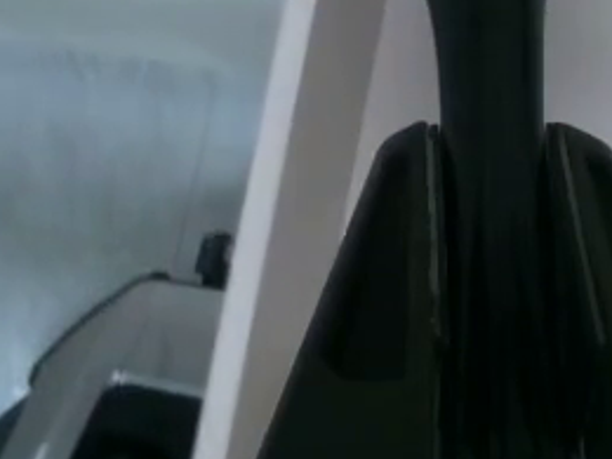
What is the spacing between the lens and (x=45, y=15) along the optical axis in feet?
2.67

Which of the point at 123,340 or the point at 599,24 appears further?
the point at 123,340

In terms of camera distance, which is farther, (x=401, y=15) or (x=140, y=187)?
(x=140, y=187)

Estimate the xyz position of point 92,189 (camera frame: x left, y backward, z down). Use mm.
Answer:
(281, -1097, -57)

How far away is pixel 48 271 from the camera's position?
3.696ft

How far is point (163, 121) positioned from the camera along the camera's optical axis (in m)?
1.06

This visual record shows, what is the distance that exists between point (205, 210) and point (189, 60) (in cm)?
21.1

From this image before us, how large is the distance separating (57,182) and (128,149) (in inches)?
4.49

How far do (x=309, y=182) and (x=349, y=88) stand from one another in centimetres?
7.5

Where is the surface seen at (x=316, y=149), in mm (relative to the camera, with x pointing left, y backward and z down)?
(-8, -465, -49)

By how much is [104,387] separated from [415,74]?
46.4 cm

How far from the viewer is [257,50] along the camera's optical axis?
790mm

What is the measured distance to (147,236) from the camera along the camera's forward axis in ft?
3.51

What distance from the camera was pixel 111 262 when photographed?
3.572ft

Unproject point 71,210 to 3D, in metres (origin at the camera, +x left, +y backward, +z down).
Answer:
(0.310, -1.109, -0.029)

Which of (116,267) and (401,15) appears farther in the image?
(116,267)

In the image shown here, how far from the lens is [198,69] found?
103.8 centimetres

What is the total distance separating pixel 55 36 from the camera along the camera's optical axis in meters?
0.93

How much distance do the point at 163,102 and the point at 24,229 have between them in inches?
10.54

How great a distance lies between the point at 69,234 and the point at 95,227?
0.04m

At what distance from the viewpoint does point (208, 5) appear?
0.64 metres
